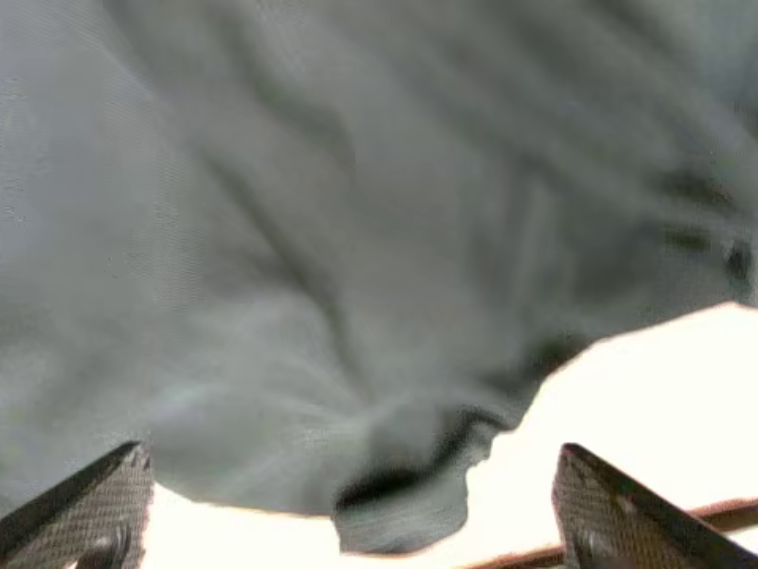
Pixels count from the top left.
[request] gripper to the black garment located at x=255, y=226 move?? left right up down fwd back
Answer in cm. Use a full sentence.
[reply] The gripper-frame move from the fingertips to the black garment located at x=255, y=226 is 4 cm to the left, 1 cm up and 12 cm forward.
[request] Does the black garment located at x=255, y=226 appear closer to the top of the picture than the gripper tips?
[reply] Yes.
